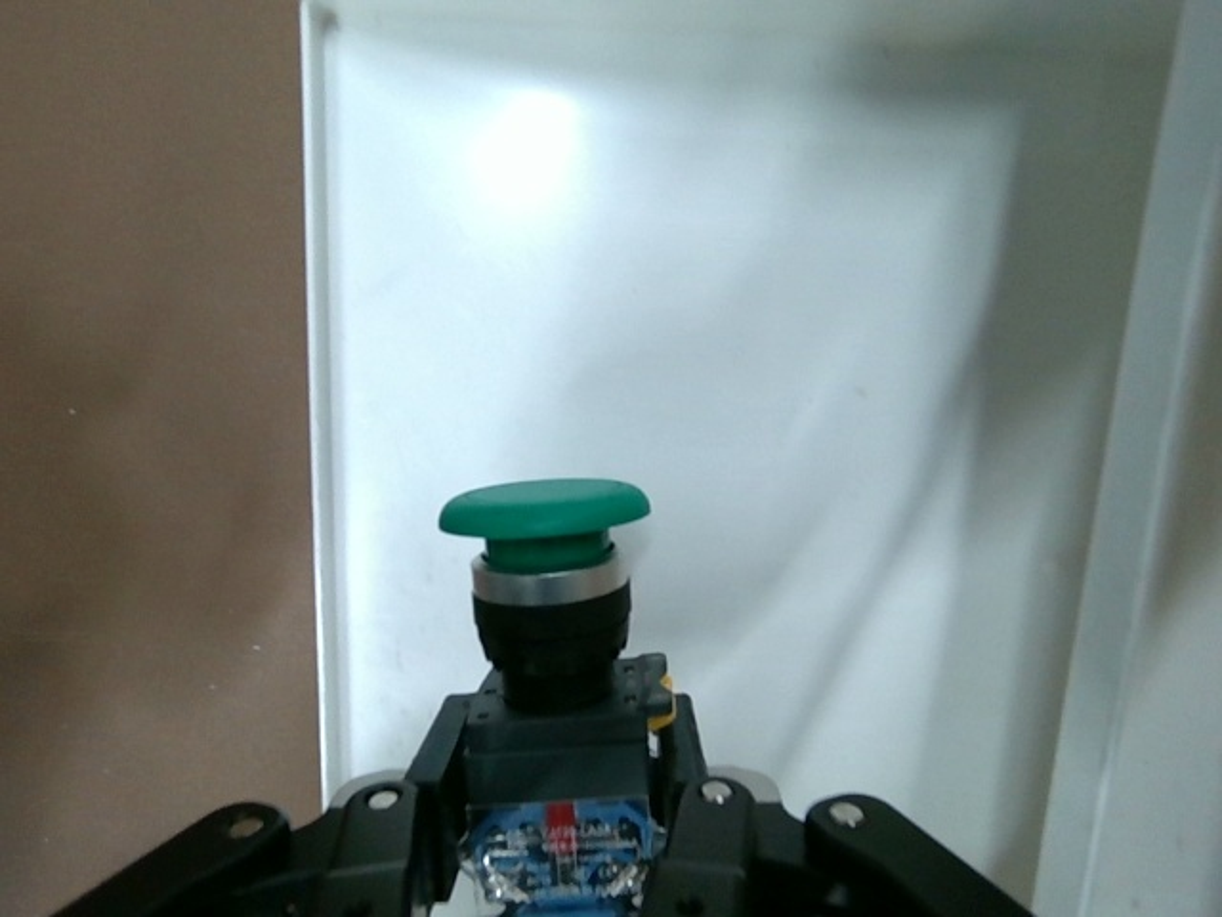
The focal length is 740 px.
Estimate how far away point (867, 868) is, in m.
0.096
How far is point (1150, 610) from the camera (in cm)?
17.6
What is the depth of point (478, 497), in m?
0.141
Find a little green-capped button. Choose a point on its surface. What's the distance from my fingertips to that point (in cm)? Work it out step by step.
Where the fingertips would meet: pixel (566, 730), depth: about 16.4 cm
Little green-capped button: pixel (541, 526), depth: about 13.1 cm
Ahead = object depth - fingertip depth = 13.1 - 16.4 = -3.3 cm
Right of the fingertips: about -0.2 cm
Down from the fingertips: about -4.8 cm
Total distance = sqrt(ahead^2 + right^2 + down^2) = sqrt((-3.3)^2 + (-0.2)^2 + (-4.8)^2) = 5.8 cm
